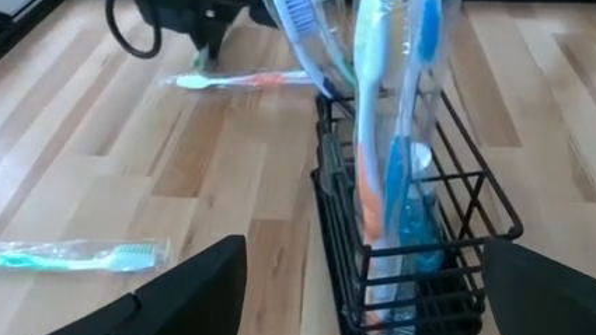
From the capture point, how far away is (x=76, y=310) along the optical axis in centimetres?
28.8

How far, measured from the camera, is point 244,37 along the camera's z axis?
0.555 metres

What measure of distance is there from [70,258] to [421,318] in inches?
9.11

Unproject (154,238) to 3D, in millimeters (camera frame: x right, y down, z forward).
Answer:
(-101, 51, 328)

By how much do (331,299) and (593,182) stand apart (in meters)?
0.234

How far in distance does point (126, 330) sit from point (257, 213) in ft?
0.910

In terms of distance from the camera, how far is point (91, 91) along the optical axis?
47.8 cm

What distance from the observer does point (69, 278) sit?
1.002 ft

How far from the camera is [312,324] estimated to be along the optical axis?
0.890 feet

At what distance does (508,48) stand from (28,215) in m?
0.500

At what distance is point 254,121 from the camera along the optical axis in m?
0.428

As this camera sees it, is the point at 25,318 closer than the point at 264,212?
Yes

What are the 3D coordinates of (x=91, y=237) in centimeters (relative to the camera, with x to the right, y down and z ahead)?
(-14.7, 5.1, 33.2)

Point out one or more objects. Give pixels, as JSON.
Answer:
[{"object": "small black wire rack", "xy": [414, 233]}]

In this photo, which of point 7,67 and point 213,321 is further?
point 7,67

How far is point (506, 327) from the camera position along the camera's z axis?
0.092 metres

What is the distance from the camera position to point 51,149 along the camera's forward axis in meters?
0.410

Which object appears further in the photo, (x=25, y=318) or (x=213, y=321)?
(x=25, y=318)
